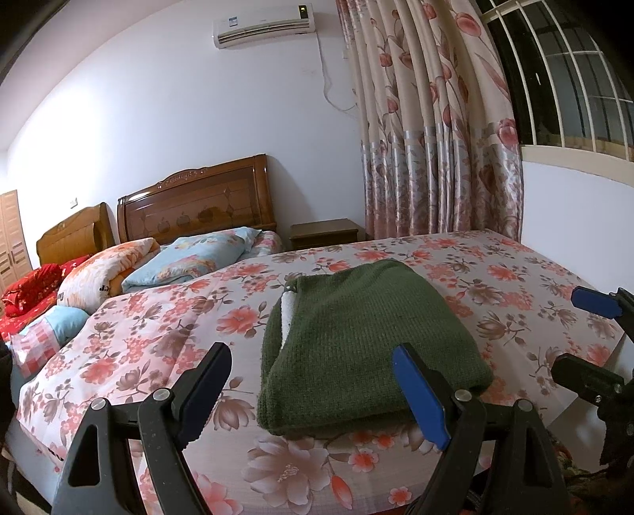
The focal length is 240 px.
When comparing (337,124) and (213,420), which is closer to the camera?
(213,420)

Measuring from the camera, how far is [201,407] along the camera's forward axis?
0.074 meters

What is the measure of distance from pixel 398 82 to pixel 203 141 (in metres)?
1.535

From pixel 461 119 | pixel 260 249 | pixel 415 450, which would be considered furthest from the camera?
pixel 260 249

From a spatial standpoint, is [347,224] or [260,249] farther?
[347,224]

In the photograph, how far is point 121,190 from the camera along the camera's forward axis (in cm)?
166.9

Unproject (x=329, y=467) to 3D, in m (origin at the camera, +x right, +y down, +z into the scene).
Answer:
(0.015, 0.158, 0.157)

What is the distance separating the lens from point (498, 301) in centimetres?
31.7

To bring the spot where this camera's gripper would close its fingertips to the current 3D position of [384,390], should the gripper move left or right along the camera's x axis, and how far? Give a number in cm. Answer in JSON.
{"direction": "right", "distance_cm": 5.5}

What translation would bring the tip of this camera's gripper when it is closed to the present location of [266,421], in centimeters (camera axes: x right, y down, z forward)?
(-3.4, 7.4, 2.9)

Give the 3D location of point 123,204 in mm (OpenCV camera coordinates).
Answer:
(-1703, -653, 1648)

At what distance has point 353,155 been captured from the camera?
1.708 metres

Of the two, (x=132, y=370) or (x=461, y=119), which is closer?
(x=132, y=370)

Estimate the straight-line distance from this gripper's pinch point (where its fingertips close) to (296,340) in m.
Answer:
0.090

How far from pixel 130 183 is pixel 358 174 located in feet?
6.653

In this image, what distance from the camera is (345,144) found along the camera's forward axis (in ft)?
5.499

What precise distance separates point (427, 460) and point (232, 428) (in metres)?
0.185

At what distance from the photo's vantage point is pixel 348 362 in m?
0.191

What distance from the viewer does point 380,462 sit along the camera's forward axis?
153mm

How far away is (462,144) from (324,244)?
1175 millimetres

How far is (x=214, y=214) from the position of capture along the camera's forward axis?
5.695 feet

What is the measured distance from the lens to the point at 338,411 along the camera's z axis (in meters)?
0.163

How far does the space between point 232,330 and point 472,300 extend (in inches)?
15.12

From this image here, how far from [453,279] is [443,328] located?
0.250m

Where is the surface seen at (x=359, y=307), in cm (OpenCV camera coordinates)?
(5.1, 3.3, 25.5)

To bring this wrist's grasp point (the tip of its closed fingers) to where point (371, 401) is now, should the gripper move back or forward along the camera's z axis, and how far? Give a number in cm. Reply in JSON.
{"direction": "forward", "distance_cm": 3.2}

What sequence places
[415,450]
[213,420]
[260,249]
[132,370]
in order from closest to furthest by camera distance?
[415,450] → [213,420] → [132,370] → [260,249]
